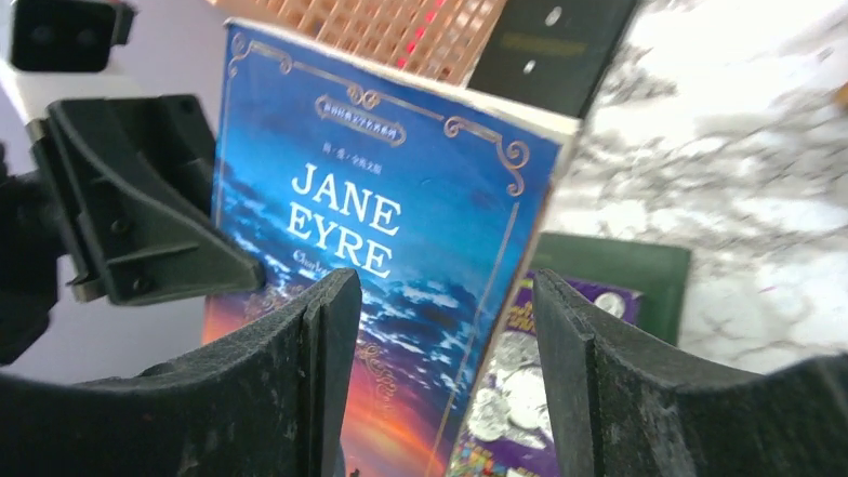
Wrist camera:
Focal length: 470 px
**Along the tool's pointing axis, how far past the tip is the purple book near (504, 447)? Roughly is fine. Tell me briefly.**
Approx. 1 inch.

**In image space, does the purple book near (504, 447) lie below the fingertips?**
Yes.

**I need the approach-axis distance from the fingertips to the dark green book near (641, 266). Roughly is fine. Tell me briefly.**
Approximately 5 inches.

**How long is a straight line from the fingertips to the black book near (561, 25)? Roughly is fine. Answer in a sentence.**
I'd put it at 16 inches.

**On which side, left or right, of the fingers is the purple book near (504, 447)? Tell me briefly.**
Right, judging by the image.

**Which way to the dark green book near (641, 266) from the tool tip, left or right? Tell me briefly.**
The dark green book near (641, 266)? right.

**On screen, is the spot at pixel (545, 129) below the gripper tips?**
No.

